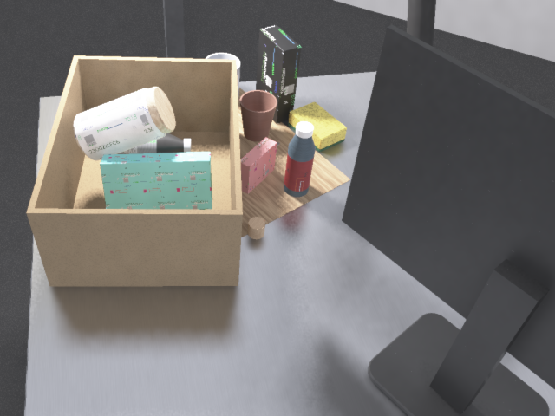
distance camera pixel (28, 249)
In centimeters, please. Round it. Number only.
209

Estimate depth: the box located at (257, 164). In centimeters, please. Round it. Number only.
109

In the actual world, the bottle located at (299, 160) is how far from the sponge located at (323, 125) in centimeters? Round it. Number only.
20

